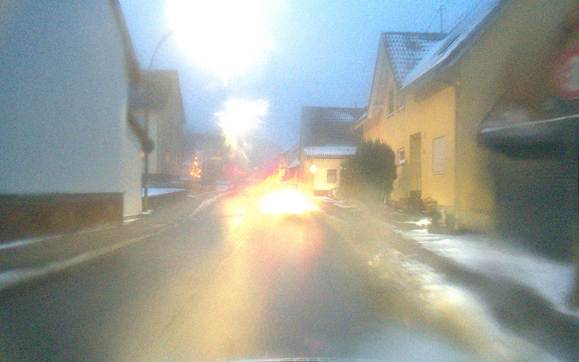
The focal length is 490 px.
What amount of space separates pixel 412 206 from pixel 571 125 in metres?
9.25

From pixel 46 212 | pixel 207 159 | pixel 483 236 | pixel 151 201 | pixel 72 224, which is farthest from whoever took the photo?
pixel 207 159

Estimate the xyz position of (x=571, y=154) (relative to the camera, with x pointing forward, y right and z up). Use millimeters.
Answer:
(8817, 5017, 410)

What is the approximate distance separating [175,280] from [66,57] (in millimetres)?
6962

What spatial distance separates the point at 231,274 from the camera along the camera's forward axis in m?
7.90

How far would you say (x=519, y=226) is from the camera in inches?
397

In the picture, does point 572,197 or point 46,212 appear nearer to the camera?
point 572,197

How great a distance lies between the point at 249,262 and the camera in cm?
901

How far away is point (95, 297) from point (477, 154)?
11507 mm

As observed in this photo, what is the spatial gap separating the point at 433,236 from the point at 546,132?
4568 millimetres

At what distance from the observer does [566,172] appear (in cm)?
890

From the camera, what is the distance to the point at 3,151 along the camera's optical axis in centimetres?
957

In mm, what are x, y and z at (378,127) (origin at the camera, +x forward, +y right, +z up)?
(25447, 4402, 2525)

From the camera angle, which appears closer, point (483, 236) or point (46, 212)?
point (46, 212)

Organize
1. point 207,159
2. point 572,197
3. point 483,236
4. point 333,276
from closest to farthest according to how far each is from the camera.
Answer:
1. point 333,276
2. point 572,197
3. point 483,236
4. point 207,159

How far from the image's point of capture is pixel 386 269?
329 inches

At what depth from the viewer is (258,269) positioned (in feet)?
27.4

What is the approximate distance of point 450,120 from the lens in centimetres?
1545

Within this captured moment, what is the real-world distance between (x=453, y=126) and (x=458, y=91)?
3.73 ft

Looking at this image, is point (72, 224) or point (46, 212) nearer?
point (46, 212)

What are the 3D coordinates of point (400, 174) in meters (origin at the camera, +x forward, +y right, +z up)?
(21.16, 4.59, 0.13)

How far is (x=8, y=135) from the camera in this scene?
9.73 meters

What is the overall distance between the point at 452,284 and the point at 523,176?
4.27 m
